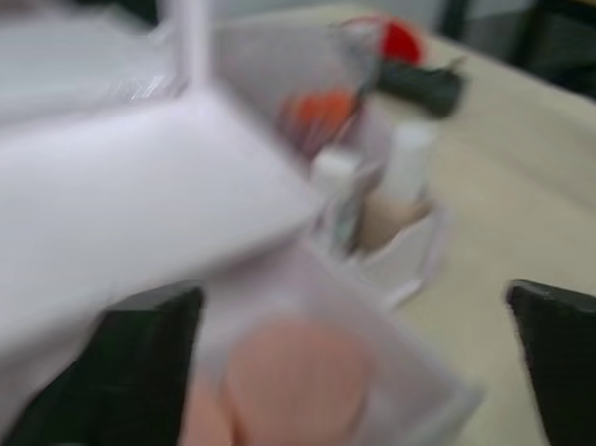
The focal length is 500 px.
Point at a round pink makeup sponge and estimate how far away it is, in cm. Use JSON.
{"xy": [298, 379], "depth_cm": 19.2}
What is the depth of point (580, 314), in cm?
7.6
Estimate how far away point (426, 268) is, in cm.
34.4
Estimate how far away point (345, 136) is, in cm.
33.8
